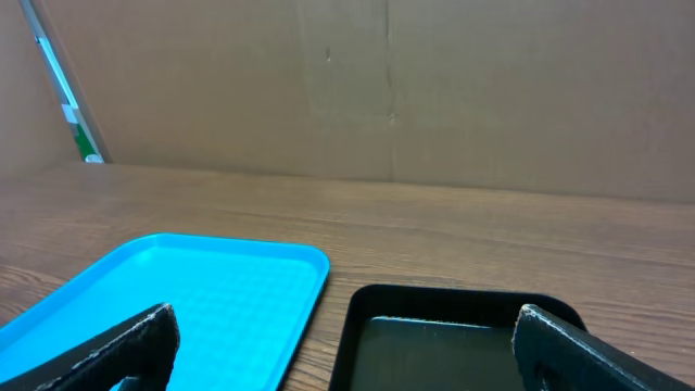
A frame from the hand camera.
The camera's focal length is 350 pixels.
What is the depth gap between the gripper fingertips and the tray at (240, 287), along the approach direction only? It's 24.8 centimetres.
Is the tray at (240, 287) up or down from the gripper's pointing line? It's down in the gripper's frame.
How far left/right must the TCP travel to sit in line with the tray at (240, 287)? Something like 12.0 centimetres to the left.
